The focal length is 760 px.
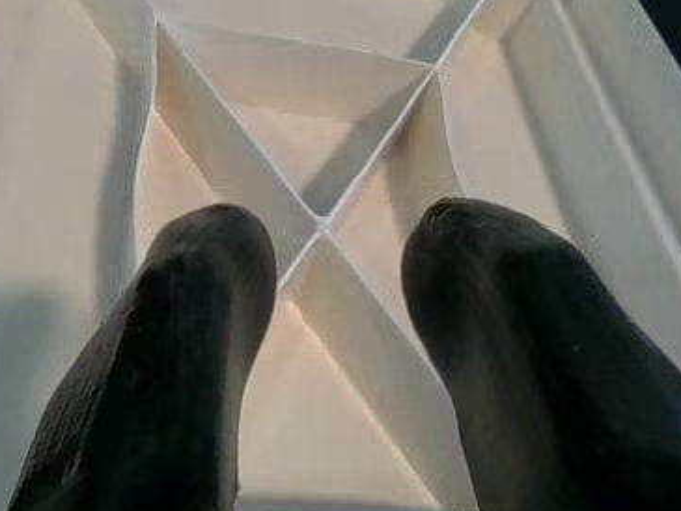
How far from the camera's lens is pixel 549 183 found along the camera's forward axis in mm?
247

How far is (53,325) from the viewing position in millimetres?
148

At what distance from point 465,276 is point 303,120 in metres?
0.143

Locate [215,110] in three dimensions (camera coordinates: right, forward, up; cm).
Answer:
(-3.1, 18.3, 3.6)

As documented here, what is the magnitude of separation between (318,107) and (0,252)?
3.96 inches

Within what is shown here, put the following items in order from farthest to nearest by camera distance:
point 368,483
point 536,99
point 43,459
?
point 536,99
point 368,483
point 43,459

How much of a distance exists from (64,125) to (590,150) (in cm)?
16.5

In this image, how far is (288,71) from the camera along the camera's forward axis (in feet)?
0.690

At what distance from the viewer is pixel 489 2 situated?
11.38 inches

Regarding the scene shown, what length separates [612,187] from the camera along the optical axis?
242 mm

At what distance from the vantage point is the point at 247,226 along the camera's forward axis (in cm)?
9.0

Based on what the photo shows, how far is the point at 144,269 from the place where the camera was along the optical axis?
78 millimetres

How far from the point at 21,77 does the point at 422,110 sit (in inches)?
4.38

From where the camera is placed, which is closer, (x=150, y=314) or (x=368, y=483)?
(x=150, y=314)

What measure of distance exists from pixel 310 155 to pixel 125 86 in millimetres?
53

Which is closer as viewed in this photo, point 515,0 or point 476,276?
point 476,276

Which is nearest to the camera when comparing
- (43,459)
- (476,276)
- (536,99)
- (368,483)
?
(43,459)

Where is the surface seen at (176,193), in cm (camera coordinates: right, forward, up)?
(-4.0, 18.0, 1.5)

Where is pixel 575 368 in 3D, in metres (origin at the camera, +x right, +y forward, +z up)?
(0.020, 0.067, -0.009)

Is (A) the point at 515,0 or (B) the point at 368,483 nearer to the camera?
(B) the point at 368,483

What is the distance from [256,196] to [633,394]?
12.8cm

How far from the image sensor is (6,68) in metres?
0.187

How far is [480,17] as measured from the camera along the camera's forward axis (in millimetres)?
290
